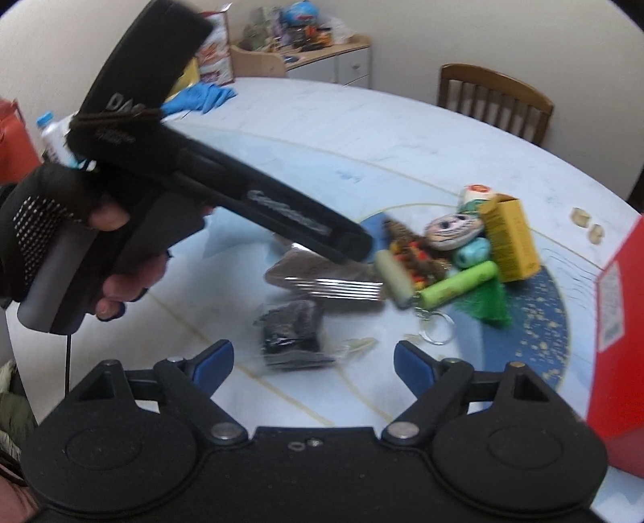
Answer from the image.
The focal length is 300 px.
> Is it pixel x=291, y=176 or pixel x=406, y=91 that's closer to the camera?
pixel x=291, y=176
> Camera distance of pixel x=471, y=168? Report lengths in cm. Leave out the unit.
37.3
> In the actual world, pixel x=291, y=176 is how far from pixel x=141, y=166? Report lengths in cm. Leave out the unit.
27.6
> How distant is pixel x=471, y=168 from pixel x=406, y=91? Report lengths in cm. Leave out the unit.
97.3
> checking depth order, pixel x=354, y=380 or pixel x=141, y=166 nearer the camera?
pixel x=141, y=166
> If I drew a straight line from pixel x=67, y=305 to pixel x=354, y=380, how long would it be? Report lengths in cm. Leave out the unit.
19.1
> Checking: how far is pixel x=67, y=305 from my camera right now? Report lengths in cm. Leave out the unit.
11.8
